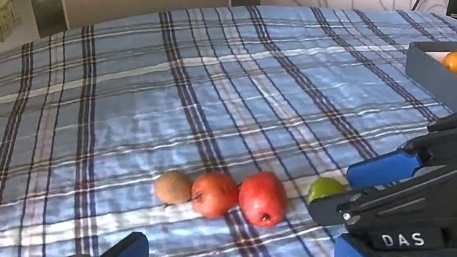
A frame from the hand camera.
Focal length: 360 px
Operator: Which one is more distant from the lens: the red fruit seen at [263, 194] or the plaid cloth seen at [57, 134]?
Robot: The farther one is the plaid cloth.
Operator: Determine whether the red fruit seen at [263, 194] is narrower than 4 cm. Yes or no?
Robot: yes
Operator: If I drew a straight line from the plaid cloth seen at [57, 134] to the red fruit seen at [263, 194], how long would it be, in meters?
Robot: Looks like 0.213 m.
